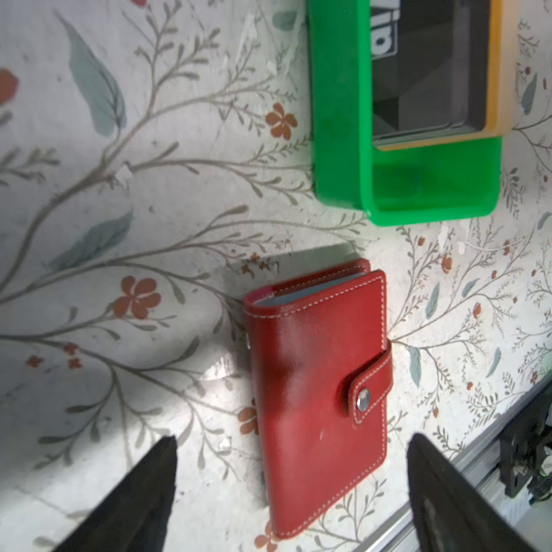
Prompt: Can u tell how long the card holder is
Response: Approximately 10.7 centimetres.

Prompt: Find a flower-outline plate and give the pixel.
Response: Flower-outline plate not found.

